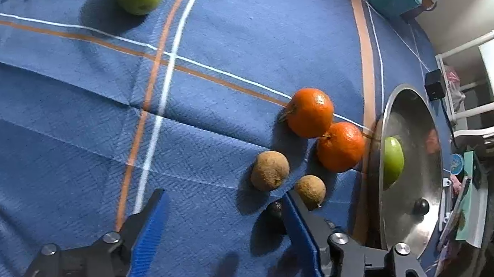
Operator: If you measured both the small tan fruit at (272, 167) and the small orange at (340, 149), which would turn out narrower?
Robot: The small tan fruit
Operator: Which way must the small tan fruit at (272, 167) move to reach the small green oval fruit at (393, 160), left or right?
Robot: Right
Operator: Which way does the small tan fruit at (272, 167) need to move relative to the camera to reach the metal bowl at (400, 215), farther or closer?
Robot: Farther
